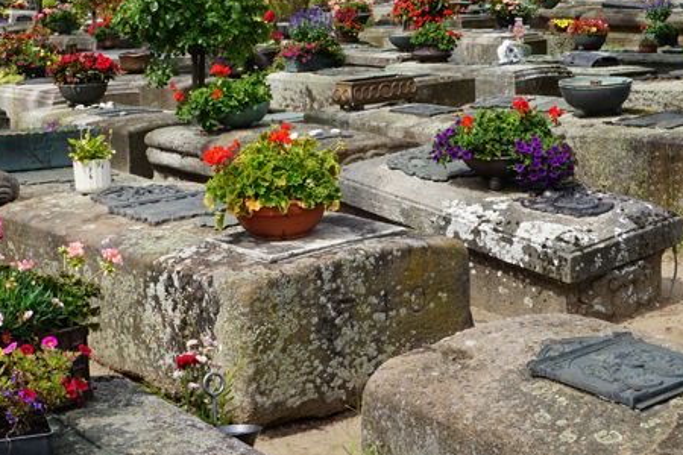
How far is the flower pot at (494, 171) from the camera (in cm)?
701.2
